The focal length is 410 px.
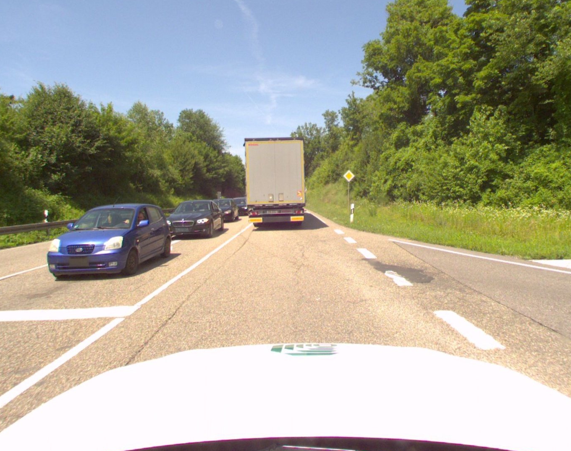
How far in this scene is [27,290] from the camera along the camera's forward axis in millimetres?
7620

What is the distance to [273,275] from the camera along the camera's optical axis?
315 inches

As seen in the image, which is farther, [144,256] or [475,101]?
[475,101]

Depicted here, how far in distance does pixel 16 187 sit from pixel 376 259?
2101cm

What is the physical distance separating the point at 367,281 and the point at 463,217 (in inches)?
473

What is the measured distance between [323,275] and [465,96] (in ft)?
65.3

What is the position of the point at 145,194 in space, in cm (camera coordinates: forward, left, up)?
(4010, 1354, 308)

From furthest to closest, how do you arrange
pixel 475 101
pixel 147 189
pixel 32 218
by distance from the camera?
pixel 147 189, pixel 475 101, pixel 32 218

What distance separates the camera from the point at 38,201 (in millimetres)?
22307

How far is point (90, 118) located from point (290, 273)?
86.6 ft

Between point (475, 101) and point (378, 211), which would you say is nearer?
point (475, 101)

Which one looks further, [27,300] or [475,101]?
[475,101]

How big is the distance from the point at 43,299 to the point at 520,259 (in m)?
9.64

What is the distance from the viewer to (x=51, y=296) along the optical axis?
275 inches

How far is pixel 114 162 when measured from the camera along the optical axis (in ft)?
106

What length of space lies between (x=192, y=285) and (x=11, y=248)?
43.3 feet

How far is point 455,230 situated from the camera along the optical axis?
1553 cm

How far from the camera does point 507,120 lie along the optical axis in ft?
72.5

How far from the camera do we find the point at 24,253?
14200 millimetres

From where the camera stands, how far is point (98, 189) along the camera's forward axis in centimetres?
3278

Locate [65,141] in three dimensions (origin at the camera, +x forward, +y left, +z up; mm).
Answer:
(25349, 13573, 5180)

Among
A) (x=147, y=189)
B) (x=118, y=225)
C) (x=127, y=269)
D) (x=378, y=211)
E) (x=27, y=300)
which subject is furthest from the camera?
(x=147, y=189)

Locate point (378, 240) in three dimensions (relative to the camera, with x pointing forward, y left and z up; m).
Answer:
(13.61, -3.13, -0.45)
